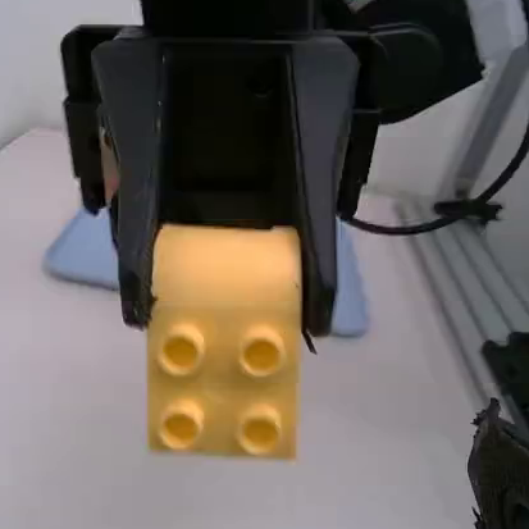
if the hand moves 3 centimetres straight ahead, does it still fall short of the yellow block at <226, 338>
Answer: Nope
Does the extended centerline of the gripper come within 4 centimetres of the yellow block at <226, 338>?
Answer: Yep
